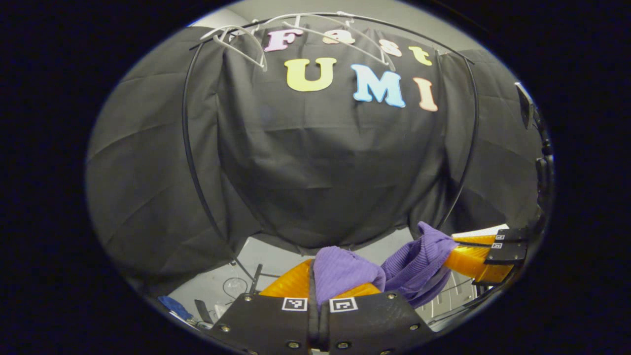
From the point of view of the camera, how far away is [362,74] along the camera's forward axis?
664mm

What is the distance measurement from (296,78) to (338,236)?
1.176m

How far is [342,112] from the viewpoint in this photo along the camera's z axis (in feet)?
2.365

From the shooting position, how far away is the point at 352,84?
66.4 cm

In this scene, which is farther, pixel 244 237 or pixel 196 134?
pixel 244 237

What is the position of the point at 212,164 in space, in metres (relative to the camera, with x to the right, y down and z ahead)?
(-0.651, -0.110, 0.841)

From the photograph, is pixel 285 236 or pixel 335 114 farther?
pixel 285 236

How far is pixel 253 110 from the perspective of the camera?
77.6cm

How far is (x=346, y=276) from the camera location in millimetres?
89

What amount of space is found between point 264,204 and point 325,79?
36.36 inches

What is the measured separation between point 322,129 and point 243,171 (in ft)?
1.777

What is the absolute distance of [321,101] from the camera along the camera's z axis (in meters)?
0.715

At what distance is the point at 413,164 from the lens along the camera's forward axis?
79.9 cm

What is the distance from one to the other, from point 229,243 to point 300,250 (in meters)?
0.529

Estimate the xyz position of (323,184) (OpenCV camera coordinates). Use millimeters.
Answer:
(43, 30, 849)

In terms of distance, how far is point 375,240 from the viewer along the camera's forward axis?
997 mm
